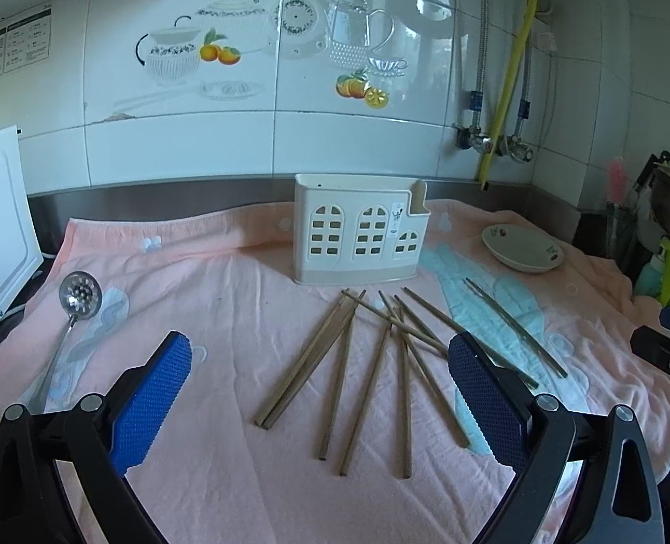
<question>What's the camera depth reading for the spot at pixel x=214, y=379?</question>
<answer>29cm</answer>
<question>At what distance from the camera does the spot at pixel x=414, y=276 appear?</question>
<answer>50cm</answer>
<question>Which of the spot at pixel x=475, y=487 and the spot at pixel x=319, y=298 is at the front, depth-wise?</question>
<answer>the spot at pixel x=475, y=487</answer>
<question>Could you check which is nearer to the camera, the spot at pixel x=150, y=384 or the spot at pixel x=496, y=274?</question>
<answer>the spot at pixel x=150, y=384</answer>
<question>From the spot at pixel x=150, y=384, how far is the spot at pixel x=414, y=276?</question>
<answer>46cm</answer>
